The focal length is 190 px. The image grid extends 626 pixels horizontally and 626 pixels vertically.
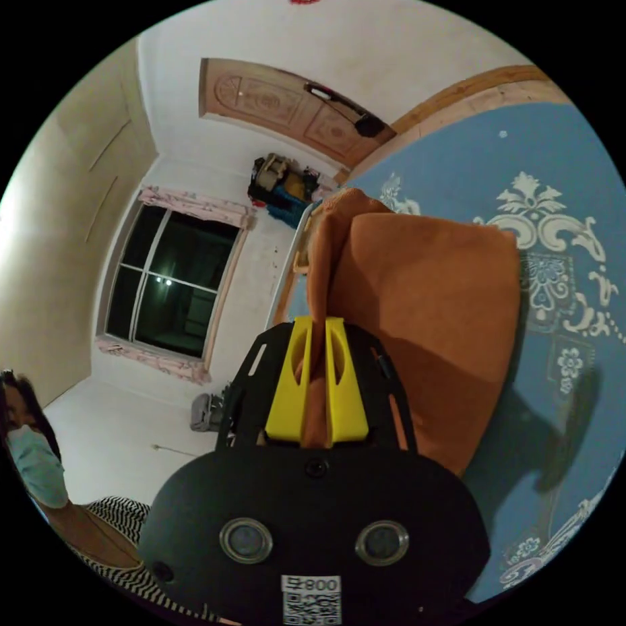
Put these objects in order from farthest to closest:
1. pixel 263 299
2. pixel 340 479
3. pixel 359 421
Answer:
pixel 263 299 → pixel 359 421 → pixel 340 479

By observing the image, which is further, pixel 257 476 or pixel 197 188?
pixel 197 188

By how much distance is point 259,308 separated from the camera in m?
3.348

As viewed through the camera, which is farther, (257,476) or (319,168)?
(319,168)

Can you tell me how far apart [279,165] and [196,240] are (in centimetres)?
200.2

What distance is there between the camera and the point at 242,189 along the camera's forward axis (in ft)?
9.543

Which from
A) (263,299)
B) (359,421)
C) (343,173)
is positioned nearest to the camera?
(359,421)

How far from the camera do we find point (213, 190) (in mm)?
2712

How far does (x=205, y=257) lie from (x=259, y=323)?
1.619 meters

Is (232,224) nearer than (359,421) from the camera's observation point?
No

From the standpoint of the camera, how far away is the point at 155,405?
2528 millimetres

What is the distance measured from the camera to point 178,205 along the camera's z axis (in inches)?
97.83

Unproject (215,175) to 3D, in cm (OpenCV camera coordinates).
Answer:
(-177.9, -252.6, 266.0)

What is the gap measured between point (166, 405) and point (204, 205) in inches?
146.07

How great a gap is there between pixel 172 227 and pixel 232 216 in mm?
1253

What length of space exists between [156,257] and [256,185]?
2.264 m

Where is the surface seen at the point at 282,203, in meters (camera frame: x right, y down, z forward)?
(-0.512, -1.801, 2.809)

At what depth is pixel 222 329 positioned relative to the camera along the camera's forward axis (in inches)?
122.61

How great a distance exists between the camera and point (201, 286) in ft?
10.443

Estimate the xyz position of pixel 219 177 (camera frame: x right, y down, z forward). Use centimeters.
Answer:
(-170.3, -248.4, 269.6)

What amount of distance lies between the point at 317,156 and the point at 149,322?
4.069 meters

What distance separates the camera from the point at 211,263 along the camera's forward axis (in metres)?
3.193

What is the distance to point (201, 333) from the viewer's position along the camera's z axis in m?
3.253
